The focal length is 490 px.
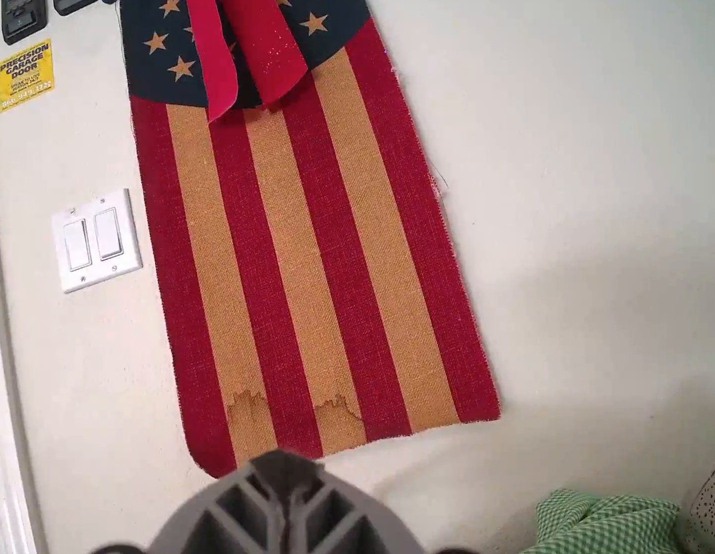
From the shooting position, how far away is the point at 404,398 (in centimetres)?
52.2

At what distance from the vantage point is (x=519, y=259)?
0.561m

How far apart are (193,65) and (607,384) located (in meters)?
0.643

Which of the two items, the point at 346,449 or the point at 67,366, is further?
the point at 67,366

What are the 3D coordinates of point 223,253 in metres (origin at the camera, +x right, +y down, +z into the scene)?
(-0.158, -0.031, 0.575)

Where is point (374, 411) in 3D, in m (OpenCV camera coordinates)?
(0.022, 0.144, 0.521)

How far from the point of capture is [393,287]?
0.555 meters

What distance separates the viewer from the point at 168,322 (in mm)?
547

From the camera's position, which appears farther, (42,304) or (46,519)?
(42,304)

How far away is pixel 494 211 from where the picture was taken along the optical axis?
0.576 meters

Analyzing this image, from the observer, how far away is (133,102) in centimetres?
63.1

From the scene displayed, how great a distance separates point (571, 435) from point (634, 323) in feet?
0.460

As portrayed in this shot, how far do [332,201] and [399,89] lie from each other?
0.163 m

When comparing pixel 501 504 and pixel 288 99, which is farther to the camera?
pixel 288 99

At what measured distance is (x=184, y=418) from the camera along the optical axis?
1.655 feet

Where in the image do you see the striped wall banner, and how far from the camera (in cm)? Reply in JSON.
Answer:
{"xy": [302, 230], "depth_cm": 57.7}

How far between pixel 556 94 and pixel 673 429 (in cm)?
40.3

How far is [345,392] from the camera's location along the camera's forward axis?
0.531m
